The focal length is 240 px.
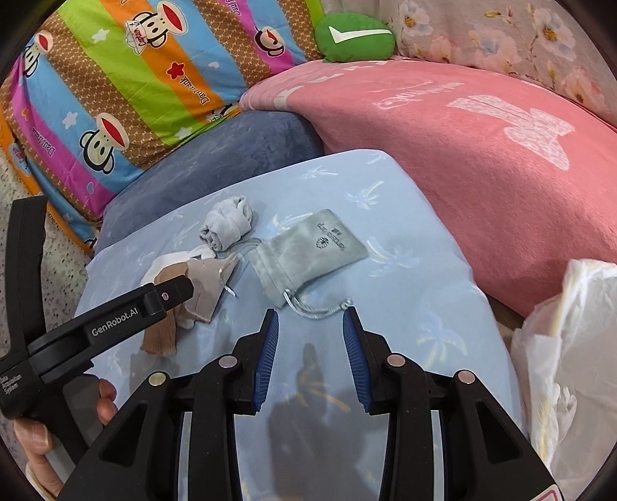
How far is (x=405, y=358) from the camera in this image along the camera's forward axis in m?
0.079

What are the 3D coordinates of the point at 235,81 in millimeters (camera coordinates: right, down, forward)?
(-288, -685, 701)

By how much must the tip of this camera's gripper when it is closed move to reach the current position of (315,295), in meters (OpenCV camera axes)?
(0.003, -0.007, 0.064)

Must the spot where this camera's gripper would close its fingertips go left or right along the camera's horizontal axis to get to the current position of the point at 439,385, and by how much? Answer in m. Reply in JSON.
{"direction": "right", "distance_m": 0.047}

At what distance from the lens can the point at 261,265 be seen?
0.698 feet

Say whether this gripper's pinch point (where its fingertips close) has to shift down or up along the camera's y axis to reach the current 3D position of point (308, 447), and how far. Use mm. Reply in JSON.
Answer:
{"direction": "down", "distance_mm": 86}

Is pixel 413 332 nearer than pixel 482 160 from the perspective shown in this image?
Yes

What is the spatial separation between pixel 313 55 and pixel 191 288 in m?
1.129

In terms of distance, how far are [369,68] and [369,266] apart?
28.73 inches

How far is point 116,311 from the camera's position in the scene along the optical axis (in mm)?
90

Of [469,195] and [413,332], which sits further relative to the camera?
[469,195]

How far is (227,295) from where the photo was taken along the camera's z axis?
21.8cm

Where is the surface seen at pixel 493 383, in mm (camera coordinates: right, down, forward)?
(122, 82, 107)

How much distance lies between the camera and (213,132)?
725 millimetres

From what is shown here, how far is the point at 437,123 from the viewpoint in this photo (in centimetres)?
25.3

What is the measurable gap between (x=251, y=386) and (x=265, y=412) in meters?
0.098

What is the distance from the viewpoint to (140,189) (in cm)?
60.1

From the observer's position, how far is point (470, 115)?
0.235 meters

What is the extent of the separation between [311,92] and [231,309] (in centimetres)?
53.8

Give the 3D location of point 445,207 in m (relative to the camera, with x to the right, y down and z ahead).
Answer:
(0.207, -0.079, 0.317)

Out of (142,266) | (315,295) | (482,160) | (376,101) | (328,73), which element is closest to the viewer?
(315,295)

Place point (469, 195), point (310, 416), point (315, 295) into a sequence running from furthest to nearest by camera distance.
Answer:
point (469, 195) > point (315, 295) > point (310, 416)

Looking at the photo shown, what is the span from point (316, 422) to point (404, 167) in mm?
369

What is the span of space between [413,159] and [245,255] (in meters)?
0.282

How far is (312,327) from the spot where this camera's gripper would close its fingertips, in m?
0.049

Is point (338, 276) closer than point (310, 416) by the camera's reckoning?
No

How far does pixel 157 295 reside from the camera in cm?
11.5
